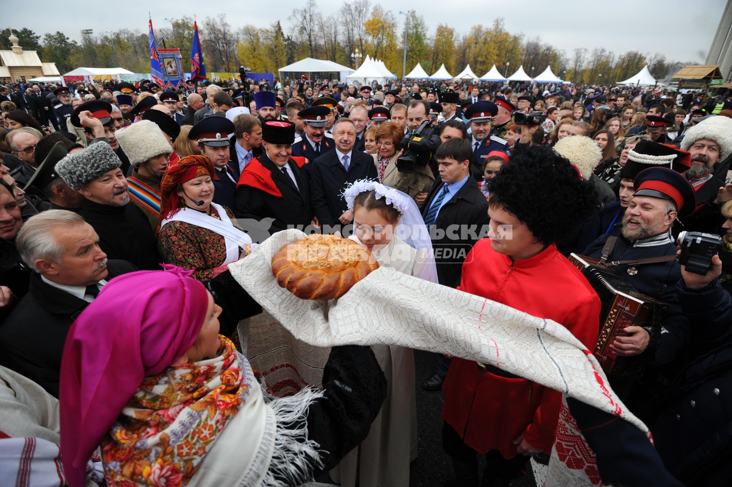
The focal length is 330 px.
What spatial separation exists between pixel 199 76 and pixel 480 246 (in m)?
18.6

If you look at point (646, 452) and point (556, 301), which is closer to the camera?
point (646, 452)

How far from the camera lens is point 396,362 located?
2105 mm

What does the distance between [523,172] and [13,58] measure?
2983 inches

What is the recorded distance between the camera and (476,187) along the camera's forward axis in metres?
3.63

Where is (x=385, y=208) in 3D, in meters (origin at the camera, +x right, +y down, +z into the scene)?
(0.14, -0.25, 2.34)

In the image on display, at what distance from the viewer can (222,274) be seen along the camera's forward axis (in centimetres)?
170

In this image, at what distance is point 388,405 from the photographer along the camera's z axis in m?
2.13

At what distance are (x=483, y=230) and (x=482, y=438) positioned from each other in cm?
199

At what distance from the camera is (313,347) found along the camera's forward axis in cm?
193

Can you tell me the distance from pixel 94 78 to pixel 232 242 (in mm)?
43639

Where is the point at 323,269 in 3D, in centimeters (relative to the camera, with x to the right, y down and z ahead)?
(-19, 12, 149)

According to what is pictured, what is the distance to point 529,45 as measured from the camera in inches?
2805

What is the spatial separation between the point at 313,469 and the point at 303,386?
3.54 ft

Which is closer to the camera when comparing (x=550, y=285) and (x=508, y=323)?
(x=508, y=323)

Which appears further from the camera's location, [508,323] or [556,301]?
[556,301]

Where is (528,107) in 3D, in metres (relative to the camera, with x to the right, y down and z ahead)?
(6.44, -5.36, 12.94)

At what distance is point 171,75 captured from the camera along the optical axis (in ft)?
57.2

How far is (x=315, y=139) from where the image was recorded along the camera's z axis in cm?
618

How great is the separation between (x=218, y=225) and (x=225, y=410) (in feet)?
6.36

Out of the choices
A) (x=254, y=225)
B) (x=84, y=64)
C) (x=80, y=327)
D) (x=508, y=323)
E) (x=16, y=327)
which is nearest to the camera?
(x=80, y=327)

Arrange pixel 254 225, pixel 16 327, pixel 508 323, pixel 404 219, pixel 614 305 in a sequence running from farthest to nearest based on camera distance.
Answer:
pixel 254 225, pixel 404 219, pixel 614 305, pixel 16 327, pixel 508 323

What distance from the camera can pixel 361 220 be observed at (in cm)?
234
